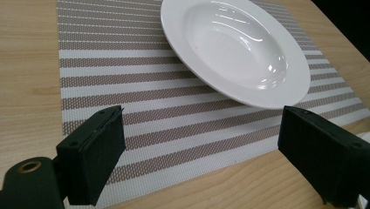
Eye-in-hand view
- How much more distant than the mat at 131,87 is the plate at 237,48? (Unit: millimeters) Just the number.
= 93
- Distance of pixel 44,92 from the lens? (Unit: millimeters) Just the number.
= 156
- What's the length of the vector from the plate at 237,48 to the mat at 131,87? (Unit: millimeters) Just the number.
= 174
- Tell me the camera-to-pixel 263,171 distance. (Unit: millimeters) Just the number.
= 192
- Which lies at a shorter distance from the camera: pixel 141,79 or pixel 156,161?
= pixel 156,161
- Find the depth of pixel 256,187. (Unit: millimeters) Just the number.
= 181
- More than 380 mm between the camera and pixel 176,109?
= No
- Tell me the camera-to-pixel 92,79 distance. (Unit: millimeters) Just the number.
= 178
